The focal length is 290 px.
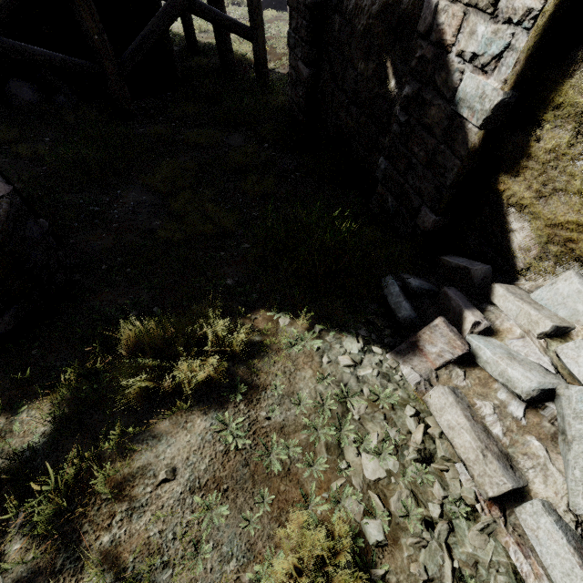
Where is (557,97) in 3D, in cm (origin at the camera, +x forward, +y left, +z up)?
(230, -209, 153)

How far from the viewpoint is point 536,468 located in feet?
6.09

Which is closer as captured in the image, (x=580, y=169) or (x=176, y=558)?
(x=176, y=558)

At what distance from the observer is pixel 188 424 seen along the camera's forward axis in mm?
2225

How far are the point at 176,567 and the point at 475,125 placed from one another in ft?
13.1

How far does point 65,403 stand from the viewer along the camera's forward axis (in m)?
2.29

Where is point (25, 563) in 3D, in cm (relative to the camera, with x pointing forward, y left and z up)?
(160, 146, -149)

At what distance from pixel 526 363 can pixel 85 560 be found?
304 cm

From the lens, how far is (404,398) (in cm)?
244

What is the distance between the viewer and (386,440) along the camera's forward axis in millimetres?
2184

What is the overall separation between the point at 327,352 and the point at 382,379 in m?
0.53

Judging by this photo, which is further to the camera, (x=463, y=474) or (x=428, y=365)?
(x=428, y=365)

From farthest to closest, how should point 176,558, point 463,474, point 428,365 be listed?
point 428,365 → point 463,474 → point 176,558

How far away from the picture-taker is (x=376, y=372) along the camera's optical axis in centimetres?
259

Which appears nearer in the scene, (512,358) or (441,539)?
(441,539)

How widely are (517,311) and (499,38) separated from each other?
2.22 meters

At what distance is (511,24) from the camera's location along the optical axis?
2.22 meters

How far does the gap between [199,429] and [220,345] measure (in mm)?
751

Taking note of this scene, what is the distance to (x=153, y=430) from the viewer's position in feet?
7.14

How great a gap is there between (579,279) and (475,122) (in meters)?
1.62

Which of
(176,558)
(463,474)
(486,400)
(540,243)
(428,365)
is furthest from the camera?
(540,243)

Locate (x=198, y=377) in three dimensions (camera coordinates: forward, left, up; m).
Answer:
(2.52, 0.81, -0.74)

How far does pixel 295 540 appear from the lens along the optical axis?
174 centimetres
